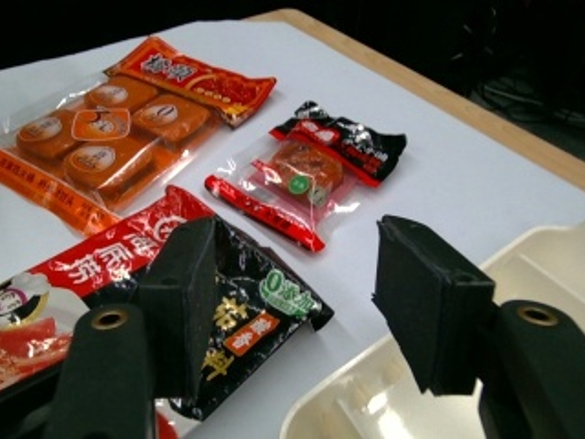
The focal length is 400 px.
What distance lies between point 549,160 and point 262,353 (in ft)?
1.17

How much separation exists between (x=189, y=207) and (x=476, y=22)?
1.69 metres

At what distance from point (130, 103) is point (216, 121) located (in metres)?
0.09

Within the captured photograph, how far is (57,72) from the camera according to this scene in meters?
0.45

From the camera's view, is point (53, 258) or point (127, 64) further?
point (127, 64)

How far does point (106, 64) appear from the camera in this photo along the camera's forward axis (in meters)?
0.47

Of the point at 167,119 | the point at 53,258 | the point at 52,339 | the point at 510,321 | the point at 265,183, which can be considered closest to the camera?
the point at 510,321

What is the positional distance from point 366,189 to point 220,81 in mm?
216

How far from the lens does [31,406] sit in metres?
0.06

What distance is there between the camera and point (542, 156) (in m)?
0.41

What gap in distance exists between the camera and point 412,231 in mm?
93

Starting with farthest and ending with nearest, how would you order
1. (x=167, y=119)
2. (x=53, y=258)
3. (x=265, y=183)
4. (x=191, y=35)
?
1. (x=191, y=35)
2. (x=167, y=119)
3. (x=265, y=183)
4. (x=53, y=258)

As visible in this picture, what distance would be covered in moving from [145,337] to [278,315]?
17.8cm

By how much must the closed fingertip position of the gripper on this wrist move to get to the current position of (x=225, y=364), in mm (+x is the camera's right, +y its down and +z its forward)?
(-36, 72, 99)

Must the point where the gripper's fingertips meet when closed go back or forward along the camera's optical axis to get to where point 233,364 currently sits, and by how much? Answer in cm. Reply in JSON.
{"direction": "forward", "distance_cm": 9.9}

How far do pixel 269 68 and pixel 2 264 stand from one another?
0.35 metres

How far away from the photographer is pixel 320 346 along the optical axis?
0.25 meters

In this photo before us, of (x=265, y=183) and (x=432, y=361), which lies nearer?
(x=432, y=361)

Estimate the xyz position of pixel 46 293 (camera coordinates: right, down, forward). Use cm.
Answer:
(-14.1, 4.3, 21.7)

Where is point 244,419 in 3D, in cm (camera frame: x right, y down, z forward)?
(-2.7, 10.9, 21.5)

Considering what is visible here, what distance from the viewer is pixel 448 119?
0.43 meters

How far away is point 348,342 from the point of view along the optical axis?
0.25 meters

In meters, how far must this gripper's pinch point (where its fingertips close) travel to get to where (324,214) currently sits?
0.20

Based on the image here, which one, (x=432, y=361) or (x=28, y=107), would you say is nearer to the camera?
(x=432, y=361)

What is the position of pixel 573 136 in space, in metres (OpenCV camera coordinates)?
(1.083, -0.323, 1.616)

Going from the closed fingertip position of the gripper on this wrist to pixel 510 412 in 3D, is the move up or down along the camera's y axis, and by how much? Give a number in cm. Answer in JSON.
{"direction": "down", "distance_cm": 2.4}

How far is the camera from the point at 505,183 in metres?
0.36
